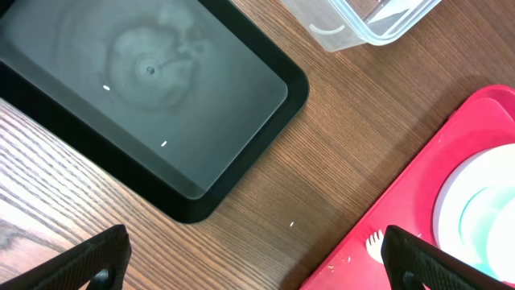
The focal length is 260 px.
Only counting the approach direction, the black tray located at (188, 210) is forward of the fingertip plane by 147 millimetres.
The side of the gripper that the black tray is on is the left.
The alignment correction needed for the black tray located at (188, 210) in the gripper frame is 73 millimetres to the left and 111 millimetres down.
